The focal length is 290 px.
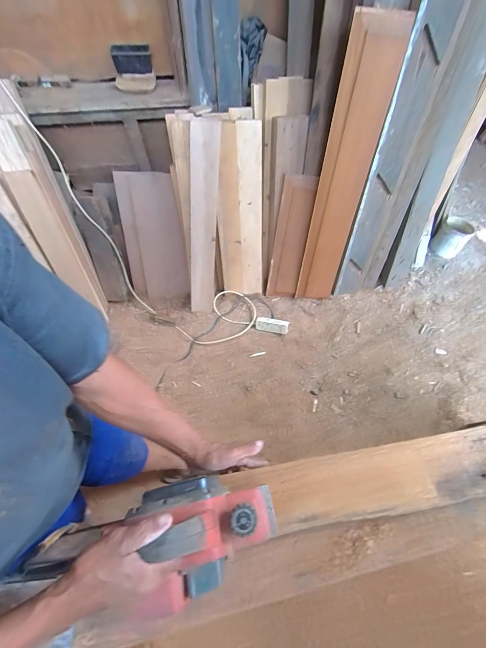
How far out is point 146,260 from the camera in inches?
59.42

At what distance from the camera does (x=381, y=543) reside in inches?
19.14

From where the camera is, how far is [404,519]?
1.637 ft

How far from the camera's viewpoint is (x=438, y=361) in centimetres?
140.0

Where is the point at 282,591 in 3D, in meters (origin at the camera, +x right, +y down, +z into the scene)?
(0.069, 0.458, 0.462)

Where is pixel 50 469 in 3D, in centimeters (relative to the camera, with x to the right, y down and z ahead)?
(-23.2, 17.9, 35.6)

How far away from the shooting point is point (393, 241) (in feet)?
4.832

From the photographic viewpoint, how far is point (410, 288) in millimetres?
1652

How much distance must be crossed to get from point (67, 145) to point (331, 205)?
3.818 ft

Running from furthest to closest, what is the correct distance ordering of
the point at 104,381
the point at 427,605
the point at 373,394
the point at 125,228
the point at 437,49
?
the point at 125,228 → the point at 373,394 → the point at 437,49 → the point at 427,605 → the point at 104,381

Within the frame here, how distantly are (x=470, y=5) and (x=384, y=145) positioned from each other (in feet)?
1.425

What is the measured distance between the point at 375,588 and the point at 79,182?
5.911 ft

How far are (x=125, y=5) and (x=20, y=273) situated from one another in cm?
122.5

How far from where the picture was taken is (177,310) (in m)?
1.501

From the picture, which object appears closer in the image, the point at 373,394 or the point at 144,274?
the point at 373,394

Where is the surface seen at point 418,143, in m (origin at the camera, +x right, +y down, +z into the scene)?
(0.706, -0.712, 1.164)

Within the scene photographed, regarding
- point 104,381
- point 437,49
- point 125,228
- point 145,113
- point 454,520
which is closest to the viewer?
point 104,381

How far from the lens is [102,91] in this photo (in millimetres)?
1166

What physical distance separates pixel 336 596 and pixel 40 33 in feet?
6.051

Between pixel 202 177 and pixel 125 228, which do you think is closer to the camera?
pixel 202 177

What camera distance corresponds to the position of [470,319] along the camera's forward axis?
1543 millimetres

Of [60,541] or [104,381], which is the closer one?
[104,381]

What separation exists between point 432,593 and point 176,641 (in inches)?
24.08
